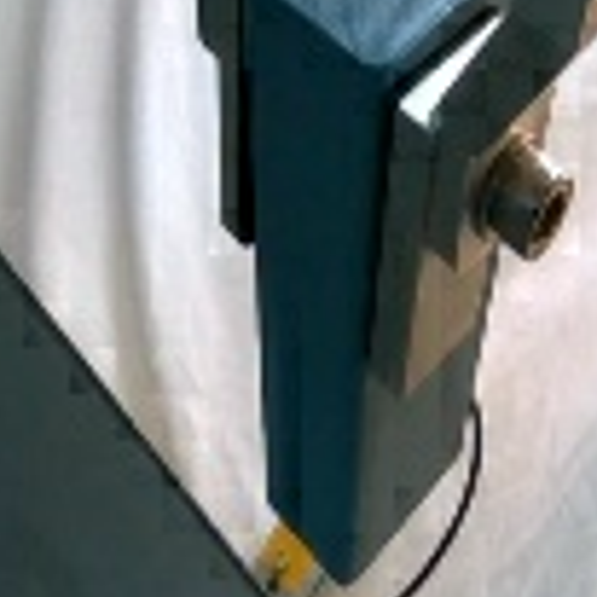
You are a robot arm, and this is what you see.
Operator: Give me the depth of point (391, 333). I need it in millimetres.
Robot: 123 millimetres
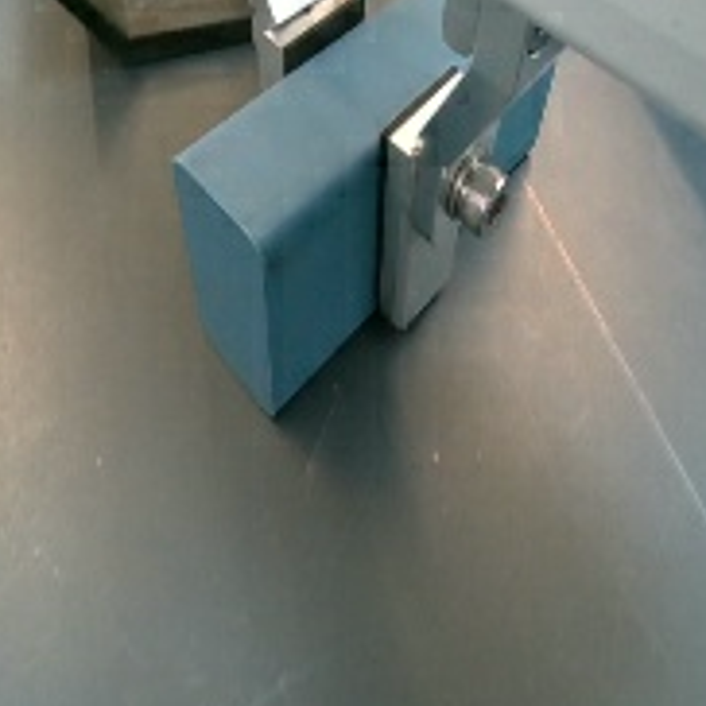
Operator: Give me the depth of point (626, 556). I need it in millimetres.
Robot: 121 millimetres
